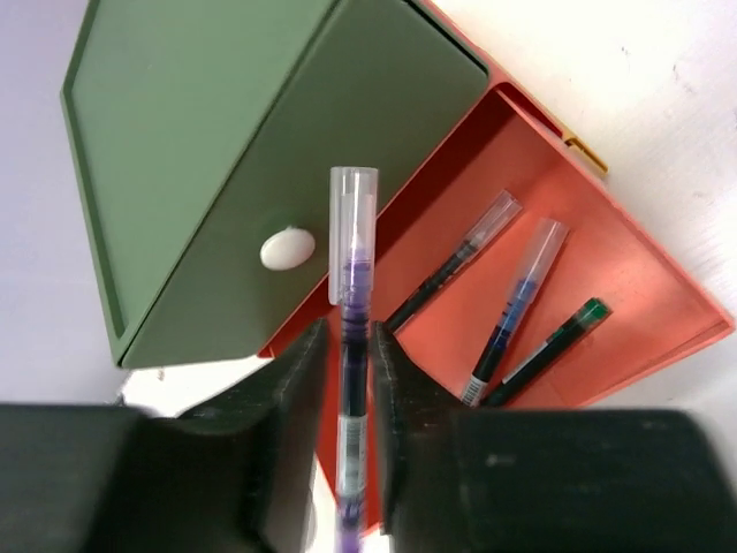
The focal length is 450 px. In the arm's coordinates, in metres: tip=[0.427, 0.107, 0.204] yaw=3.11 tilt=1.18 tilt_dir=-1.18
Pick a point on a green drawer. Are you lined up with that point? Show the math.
Green drawer: at (213, 112)
Going straight down, the gripper lands at: (497, 335)
Gap right in the image: about -0.029 m
Gap up in the image: about 0.074 m
Image right, in the arm's axes = (cos(yaw), sin(yaw)) = (cos(3.11), sin(3.11)) = (-1.000, 0.032)
Image up, in the arm's axes = (-sin(yaw), cos(yaw)) = (-0.032, -1.000)
Move = gap right * image right + gap up * image up = -0.029 * (-1.000, 0.032) + 0.074 * (-0.032, -1.000) = (0.027, -0.075) m
Goal = tip + move = (0.427, 0.107) + (0.027, -0.075) = (0.454, 0.032) m
Length of the move = sqrt(0.027^2 + (-0.075)^2) = 0.080 m
Lined up (within 0.02 m)? 0.080 >= 0.02, so no
